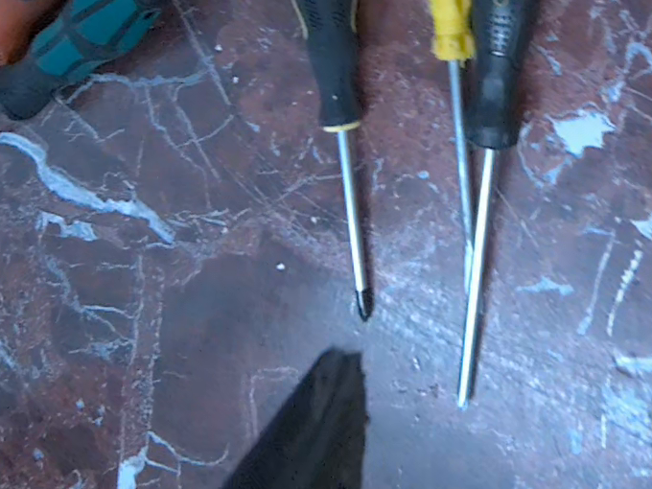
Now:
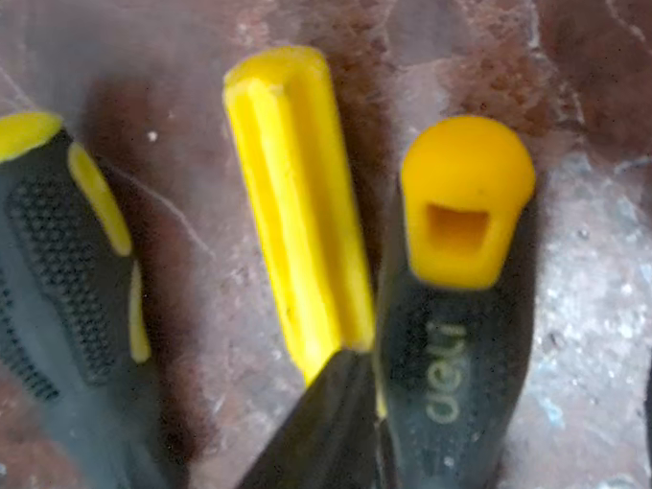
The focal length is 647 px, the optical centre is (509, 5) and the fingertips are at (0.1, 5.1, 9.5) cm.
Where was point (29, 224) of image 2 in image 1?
out of view
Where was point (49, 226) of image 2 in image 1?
out of view
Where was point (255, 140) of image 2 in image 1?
out of view
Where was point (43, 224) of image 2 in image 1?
out of view
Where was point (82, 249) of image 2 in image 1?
out of view
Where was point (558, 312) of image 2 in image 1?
[558, 1]
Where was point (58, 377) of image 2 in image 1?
[323, 14]
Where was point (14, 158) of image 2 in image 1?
out of view
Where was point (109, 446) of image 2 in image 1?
[336, 64]
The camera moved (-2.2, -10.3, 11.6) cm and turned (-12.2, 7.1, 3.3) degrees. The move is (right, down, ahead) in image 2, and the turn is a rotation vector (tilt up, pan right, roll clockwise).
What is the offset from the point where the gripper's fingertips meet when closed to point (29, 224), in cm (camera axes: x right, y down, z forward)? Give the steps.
In image 1: out of view, so can't triangulate
Depth ≈ 10.7 cm
Right of the camera ≈ -8.0 cm
Down from the camera ≈ 3.4 cm
From the fingertips = (right, down, depth) - fingertips = (-8.0, 3.4, 10.7) - (0.1, 5.1, 9.5) = (-8.1, -1.7, 1.2) cm
Between the fingers? no
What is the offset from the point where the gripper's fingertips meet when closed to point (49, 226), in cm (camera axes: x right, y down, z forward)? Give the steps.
In image 1: out of view, so can't triangulate
Depth ≈ 10.8 cm
Right of the camera ≈ -7.7 cm
Down from the camera ≈ 3.4 cm
From the fingertips = (right, down, depth) - fingertips = (-7.7, 3.4, 10.8) - (0.1, 5.1, 9.5) = (-7.8, -1.7, 1.3) cm
Between the fingers? no
